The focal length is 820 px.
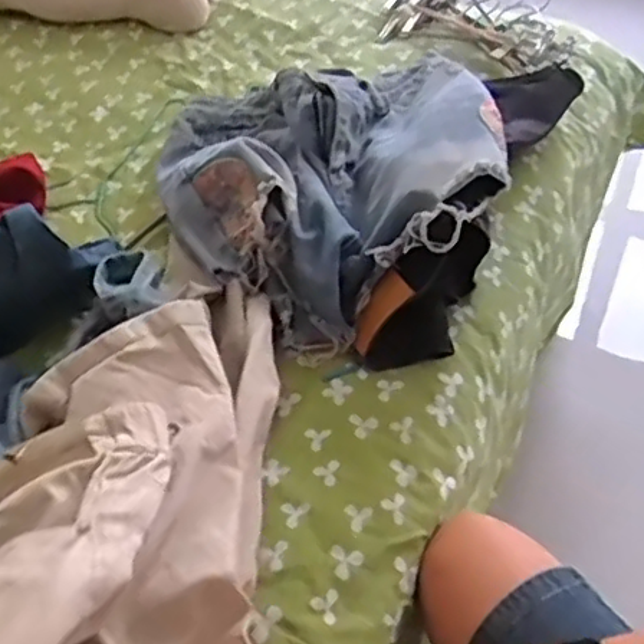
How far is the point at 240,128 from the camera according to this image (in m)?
1.025

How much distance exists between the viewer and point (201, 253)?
0.830m

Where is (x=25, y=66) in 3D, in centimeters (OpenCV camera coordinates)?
(-43.3, -37.3, 120.7)

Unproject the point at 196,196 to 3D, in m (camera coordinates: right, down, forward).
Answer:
(-0.135, -0.135, 0.887)

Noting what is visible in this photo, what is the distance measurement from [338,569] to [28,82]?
34.13 inches

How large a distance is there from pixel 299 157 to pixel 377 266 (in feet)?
0.619

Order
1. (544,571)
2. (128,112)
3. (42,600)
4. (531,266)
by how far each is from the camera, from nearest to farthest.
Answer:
(42,600)
(544,571)
(531,266)
(128,112)

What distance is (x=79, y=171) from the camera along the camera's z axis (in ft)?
3.464

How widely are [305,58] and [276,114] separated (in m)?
0.249

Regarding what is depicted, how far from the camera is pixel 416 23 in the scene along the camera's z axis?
1253 millimetres

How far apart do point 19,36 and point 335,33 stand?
0.489m

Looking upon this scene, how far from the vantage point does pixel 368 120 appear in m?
0.967

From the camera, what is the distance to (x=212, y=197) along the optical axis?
2.842ft

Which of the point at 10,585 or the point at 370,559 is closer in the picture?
the point at 10,585

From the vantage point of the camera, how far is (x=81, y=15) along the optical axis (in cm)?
128.6

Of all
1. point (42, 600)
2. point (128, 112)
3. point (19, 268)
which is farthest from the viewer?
point (128, 112)

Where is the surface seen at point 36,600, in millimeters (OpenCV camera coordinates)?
(-136, 133, 399)

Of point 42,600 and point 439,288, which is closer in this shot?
point 42,600

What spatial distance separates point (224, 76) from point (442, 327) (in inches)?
22.86

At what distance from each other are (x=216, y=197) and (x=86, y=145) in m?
0.322

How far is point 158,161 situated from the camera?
3.371 ft

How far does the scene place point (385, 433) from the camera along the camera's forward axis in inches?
28.78

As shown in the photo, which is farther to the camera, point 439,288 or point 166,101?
point 166,101
